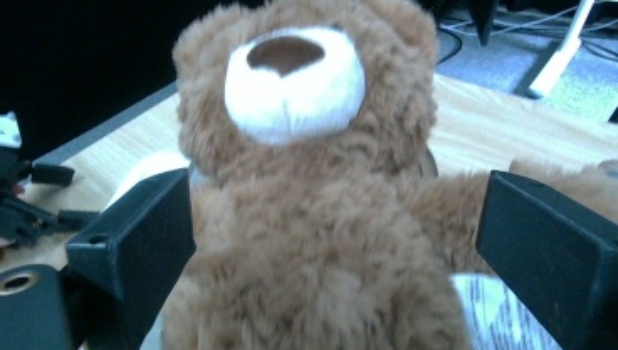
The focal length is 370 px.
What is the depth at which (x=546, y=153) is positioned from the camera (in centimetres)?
40.7

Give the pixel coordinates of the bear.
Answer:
[313,224]

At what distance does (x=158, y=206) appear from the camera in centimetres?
7.7

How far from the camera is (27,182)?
1.464 ft

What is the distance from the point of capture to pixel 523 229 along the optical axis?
0.08m

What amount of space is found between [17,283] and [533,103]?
54.1 centimetres

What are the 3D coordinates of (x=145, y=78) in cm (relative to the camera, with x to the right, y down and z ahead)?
(-56.9, -33.6, 124.7)

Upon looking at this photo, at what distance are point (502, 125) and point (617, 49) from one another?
167.4 centimetres

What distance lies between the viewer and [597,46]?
165.3cm

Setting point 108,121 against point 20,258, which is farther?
point 108,121

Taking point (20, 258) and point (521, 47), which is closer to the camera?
point (20, 258)

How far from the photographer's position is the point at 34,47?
38.04 inches

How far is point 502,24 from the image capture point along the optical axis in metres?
1.84

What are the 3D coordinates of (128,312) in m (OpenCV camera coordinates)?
(-0.033, 0.025, 0.066)

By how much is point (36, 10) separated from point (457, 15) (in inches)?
73.18

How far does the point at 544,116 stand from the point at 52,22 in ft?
3.85

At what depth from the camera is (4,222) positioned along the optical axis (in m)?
0.31

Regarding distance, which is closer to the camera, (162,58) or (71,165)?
(71,165)
